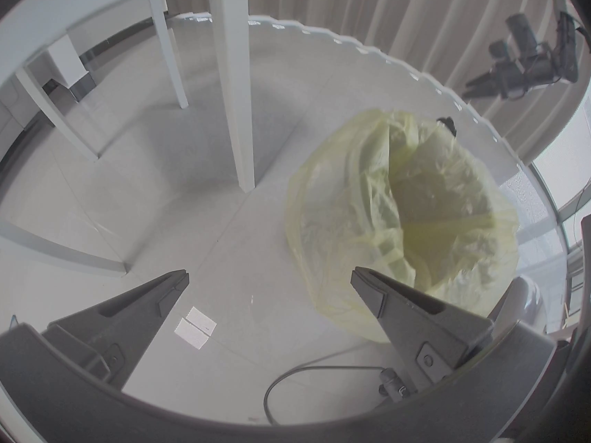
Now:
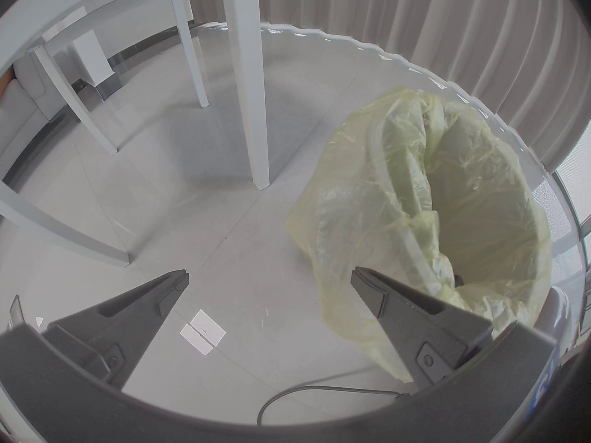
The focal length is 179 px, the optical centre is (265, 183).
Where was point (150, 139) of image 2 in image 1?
[131, 143]
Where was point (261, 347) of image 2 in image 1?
[259, 336]
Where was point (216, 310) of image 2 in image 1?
[215, 307]
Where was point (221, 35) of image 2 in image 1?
[197, 28]
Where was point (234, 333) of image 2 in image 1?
[233, 326]
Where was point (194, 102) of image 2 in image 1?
[174, 102]
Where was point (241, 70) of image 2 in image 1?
[229, 91]
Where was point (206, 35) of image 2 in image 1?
[181, 28]
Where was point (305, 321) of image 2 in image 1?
[296, 309]
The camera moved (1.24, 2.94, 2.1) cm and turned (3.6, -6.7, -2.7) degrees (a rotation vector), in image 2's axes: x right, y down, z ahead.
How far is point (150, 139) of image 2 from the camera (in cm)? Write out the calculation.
In image 1: (131, 143)
Lens distortion: too large to triangulate
Depth by eye ≈ 48.7 cm
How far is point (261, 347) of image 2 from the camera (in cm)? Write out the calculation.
In image 1: (259, 336)
Lens distortion: too large to triangulate
Depth by eye ≈ 21.9 cm
